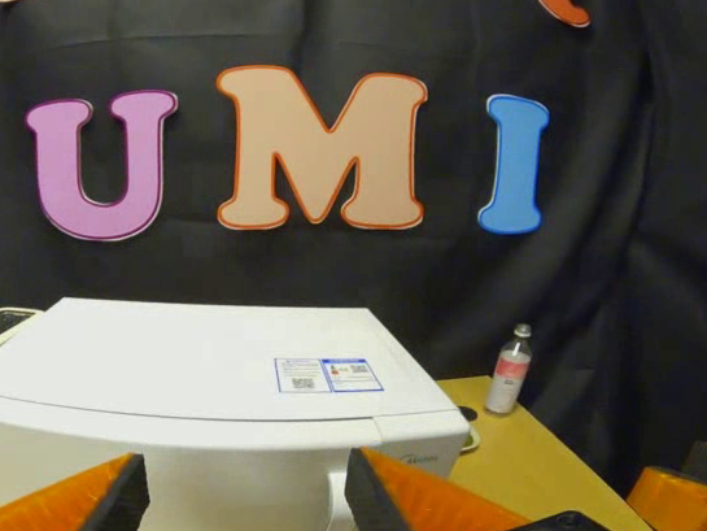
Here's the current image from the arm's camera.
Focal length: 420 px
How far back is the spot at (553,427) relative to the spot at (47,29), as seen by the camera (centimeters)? 33.9
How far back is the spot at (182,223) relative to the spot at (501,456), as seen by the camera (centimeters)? 9.9
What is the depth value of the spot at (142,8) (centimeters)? 54.8
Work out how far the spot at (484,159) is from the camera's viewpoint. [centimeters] 70.0
